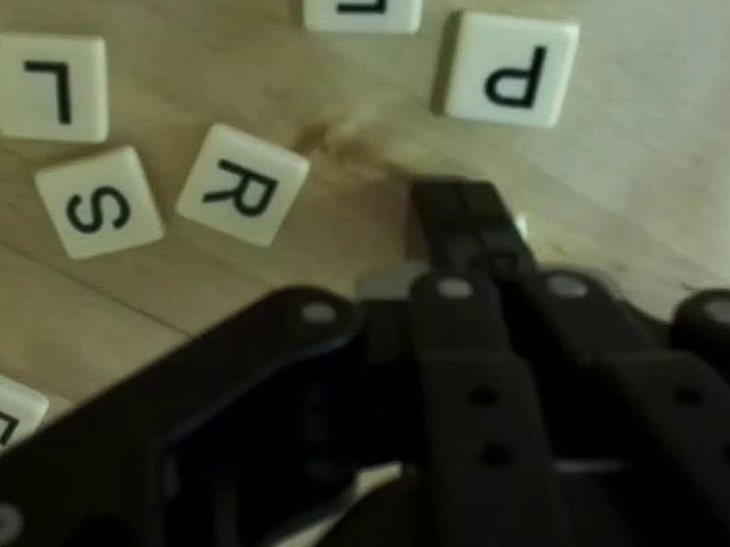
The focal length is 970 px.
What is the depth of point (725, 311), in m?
0.119
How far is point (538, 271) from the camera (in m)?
0.132
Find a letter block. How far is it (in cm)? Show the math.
Location: (245, 181)
Opposite edges: (192, 165), (291, 205)
Apparent size = √((291 - 192)² + (205 - 165)²) = 107 px
Physical size ≈ 1.9 cm
Distance from the camera = focal length · physical size / apparent size = 970 · 1.9 / 107 = 17.2 cm
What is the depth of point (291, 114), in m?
0.168
